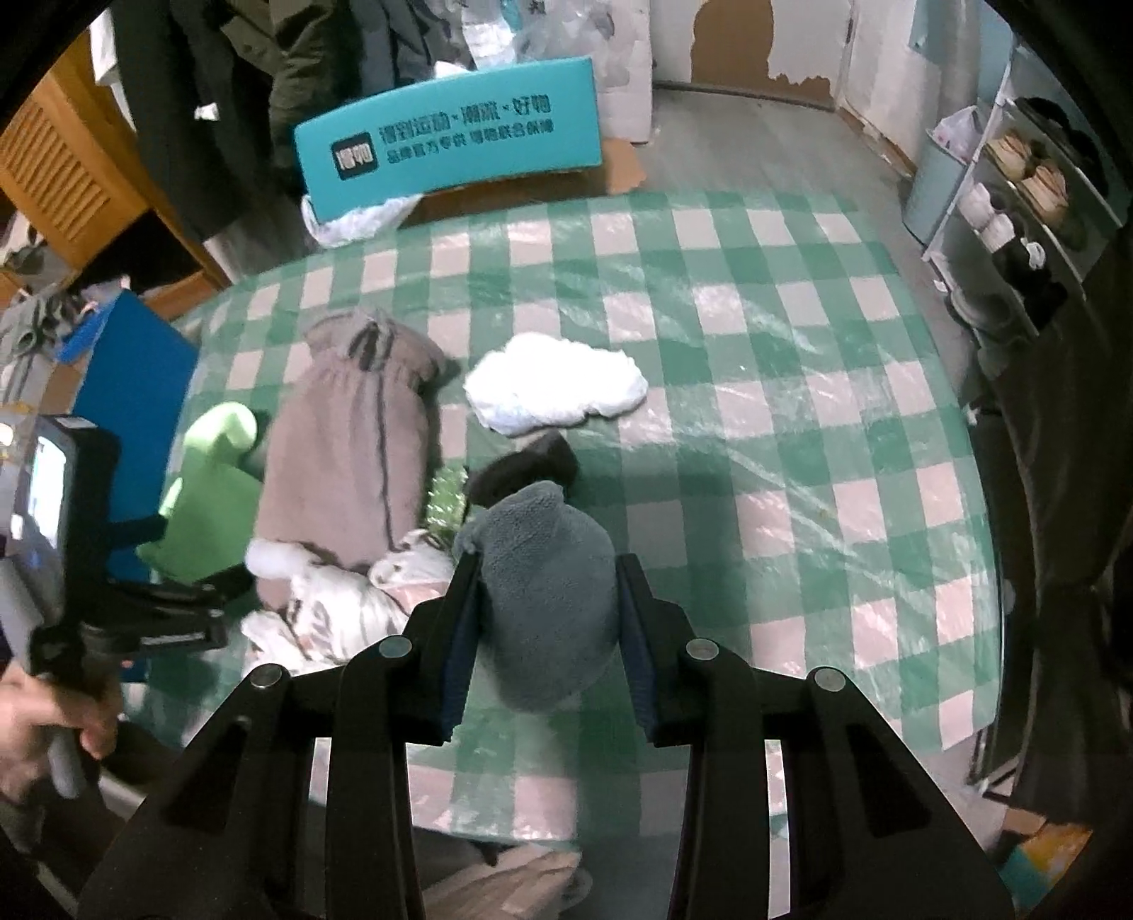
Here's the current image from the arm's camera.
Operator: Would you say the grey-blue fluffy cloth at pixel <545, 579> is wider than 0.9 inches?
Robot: yes
